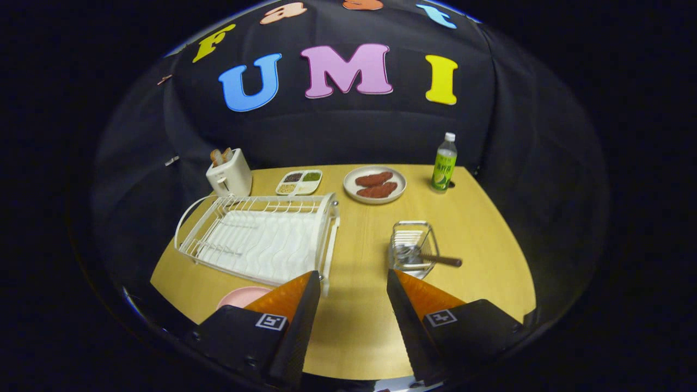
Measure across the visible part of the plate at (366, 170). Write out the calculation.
Real size ≈ 20.2 cm
Edges: (343, 185), (405, 185)
Apparent size = 405 − 343 = 62 px
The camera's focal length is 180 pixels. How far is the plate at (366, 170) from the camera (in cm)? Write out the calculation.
Distance = focal length × real size ÷ apparent size = 180 × 20.2 ÷ 62 = 58.6 cm
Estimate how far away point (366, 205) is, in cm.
50.9
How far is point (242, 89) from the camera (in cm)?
50.3
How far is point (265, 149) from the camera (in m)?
0.73
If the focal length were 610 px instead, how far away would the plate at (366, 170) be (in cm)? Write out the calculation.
Distance = focal length × real size ÷ apparent size = 610 × 20.2 ÷ 62 = 198.7 cm
